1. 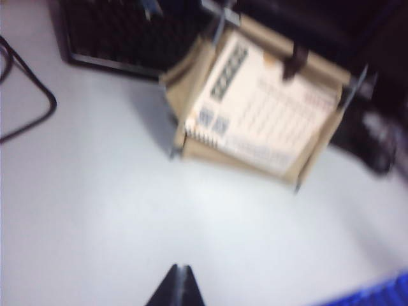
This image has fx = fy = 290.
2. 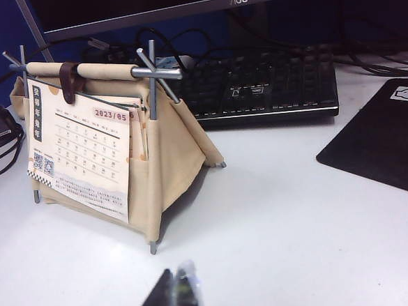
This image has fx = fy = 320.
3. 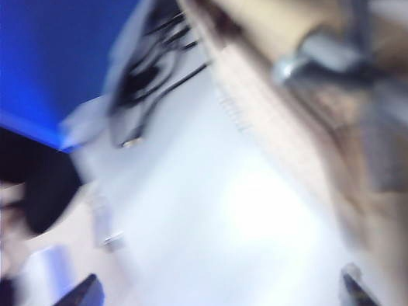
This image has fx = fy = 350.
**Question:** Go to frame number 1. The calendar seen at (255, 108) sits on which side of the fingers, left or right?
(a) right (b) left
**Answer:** (a)

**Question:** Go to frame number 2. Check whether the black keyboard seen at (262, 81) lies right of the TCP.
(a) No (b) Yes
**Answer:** (b)

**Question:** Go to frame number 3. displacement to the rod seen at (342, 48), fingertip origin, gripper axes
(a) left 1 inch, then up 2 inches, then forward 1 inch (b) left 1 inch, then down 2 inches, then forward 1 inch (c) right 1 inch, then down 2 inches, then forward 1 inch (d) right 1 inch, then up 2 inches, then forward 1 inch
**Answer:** (d)

